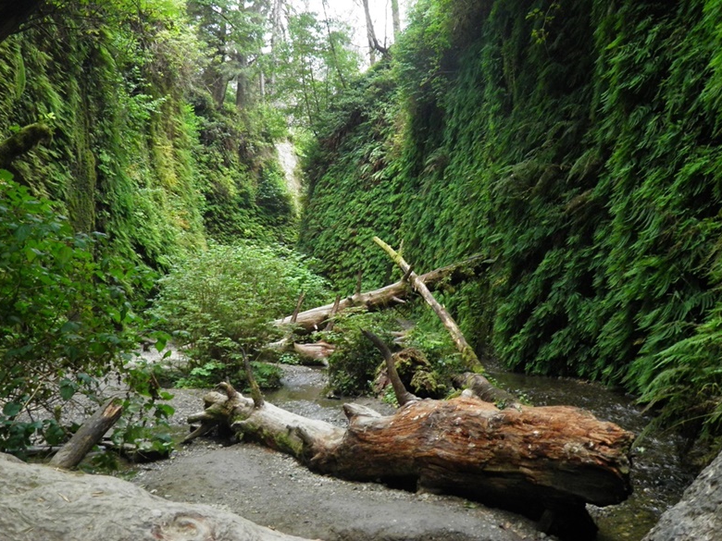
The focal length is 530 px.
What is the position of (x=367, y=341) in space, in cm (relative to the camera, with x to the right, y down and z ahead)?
(7, 96, 717)

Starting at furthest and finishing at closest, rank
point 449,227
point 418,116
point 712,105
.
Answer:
1. point 418,116
2. point 449,227
3. point 712,105

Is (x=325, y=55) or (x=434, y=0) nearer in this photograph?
(x=434, y=0)

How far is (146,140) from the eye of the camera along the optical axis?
49.5ft

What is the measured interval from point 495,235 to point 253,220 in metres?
14.1

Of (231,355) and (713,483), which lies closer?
(713,483)

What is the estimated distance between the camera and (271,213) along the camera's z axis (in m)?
22.9

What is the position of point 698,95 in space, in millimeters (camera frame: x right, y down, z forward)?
(3251, -1690, 5277)

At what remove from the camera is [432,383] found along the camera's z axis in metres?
6.08

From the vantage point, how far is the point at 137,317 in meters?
2.98

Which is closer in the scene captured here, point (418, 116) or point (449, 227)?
point (449, 227)

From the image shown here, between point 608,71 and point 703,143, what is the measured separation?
185cm

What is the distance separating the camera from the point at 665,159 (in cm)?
571

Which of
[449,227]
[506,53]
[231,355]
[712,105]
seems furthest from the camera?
[449,227]

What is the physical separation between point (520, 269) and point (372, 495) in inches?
220

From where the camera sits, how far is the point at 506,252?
8.57 metres

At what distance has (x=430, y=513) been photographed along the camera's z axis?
10.3 ft

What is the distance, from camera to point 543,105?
28.2 ft

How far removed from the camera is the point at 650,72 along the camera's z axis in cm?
605

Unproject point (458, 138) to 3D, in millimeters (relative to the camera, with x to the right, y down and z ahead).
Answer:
(2223, -3032, 12256)

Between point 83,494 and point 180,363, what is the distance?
652 centimetres

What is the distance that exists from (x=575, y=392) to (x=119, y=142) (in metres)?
10.0

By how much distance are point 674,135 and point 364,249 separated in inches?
429
